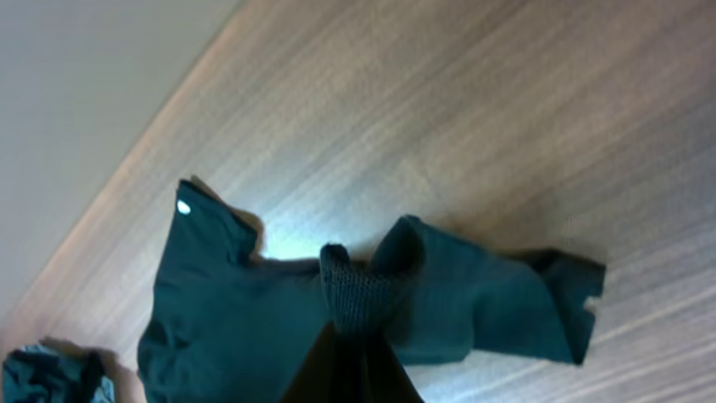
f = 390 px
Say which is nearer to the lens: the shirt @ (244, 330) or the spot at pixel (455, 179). spot at pixel (455, 179)
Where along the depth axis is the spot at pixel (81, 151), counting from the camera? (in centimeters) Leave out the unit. 52.7
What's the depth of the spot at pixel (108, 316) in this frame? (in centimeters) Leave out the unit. 63.0
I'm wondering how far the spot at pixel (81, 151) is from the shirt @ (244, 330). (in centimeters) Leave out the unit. 33.6
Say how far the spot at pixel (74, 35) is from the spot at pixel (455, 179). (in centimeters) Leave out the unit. 40.7
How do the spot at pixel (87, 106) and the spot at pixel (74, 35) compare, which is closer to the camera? spot at pixel (74, 35)
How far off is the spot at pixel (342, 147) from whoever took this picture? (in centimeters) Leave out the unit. 41.9
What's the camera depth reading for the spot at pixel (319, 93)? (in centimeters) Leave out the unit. 42.9
